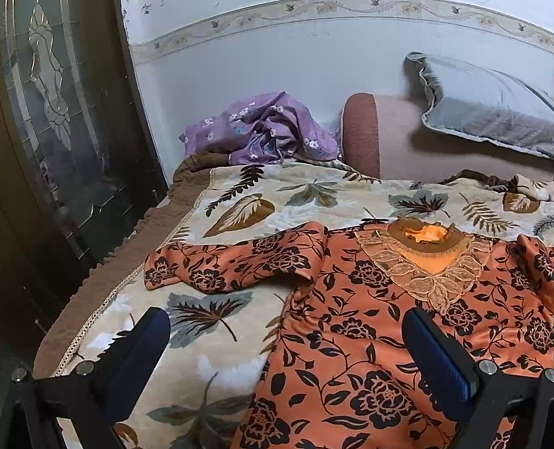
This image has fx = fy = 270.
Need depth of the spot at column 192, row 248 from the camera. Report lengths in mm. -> Maybe 528 mm.
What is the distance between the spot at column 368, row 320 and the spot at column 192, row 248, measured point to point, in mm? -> My estimate is 358 mm.
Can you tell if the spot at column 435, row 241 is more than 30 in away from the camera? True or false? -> false
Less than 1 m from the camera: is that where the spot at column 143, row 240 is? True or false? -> true
